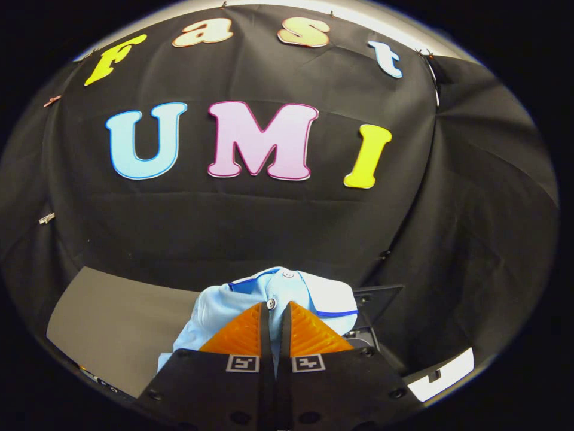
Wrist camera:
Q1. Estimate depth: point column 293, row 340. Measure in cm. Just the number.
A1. 8.0

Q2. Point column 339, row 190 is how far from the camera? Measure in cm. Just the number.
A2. 70.7

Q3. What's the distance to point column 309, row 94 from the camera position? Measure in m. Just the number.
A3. 0.487

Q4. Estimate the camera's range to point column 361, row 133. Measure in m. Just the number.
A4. 0.582

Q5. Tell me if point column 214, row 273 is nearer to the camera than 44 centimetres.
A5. No.

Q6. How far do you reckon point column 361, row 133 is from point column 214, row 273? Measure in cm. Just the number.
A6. 91.5

